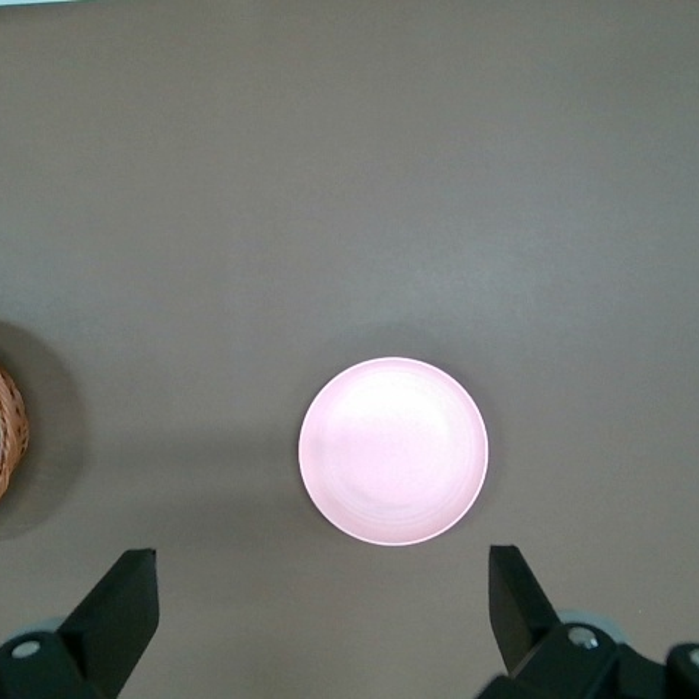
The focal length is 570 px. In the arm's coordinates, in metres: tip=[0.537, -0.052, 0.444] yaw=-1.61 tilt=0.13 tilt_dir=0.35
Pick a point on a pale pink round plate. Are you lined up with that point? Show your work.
Pale pink round plate: pixel (393, 450)
Where the gripper would land: (367, 408)
Error right in the image ≈ 0.028 m
Error up in the image ≈ -0.046 m
Image right, in the arm's axes = (cos(yaw), sin(yaw)) = (cos(-1.61), sin(-1.61)) = (-0.039, -0.999)
Image up, in the arm's axes = (-sin(yaw), cos(yaw)) = (0.999, -0.039)
Move = error right × image right + error up × image up = 0.028 × (-0.039, -0.999) + (-0.046) × (0.999, -0.039) = (-0.047, -0.026) m
Goal = tip + move = (0.537, -0.052) + (-0.047, -0.026) = (0.490, -0.078) m
Length of the move = √((-0.047)² + (-0.026)²) = 0.054 m
Lined up (within 0.02 m)? 0.054 ≥ 0.02, so no
